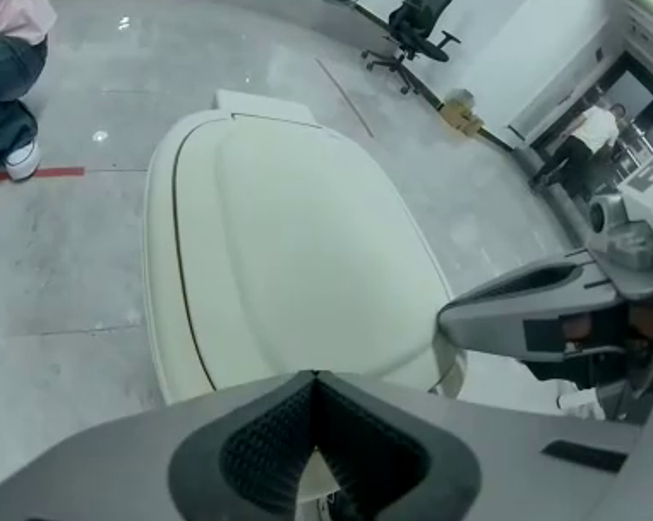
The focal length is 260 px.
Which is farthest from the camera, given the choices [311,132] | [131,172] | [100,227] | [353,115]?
[353,115]

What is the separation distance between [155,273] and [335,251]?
3.94 inches

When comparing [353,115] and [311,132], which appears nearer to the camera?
[311,132]

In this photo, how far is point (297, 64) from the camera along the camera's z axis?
1287 millimetres

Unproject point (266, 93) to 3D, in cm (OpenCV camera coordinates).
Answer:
(-24.9, -71.6, 96.2)

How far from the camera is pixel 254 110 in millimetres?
180

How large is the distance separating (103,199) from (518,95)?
3.74 metres

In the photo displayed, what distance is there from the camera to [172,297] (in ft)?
0.37

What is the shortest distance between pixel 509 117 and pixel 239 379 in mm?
3902

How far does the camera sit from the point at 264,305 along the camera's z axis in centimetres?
12.9

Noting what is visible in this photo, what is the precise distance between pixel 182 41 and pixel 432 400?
1585mm

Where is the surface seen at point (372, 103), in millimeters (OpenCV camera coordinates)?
(301, -980, 1454)

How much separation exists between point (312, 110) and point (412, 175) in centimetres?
55.1

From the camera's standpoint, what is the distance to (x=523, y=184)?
105.26 inches

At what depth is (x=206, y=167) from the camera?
13.7 cm

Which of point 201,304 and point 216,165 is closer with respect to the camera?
point 201,304

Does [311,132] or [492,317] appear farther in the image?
[311,132]

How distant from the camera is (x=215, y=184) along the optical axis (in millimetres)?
137

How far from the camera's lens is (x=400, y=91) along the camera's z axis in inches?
77.18

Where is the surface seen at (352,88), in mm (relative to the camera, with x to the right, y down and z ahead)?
(176, -1091, 1447)

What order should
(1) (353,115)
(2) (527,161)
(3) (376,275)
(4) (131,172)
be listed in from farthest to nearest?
(2) (527,161), (1) (353,115), (4) (131,172), (3) (376,275)

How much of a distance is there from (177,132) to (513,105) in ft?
12.20

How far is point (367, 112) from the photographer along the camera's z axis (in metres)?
1.33
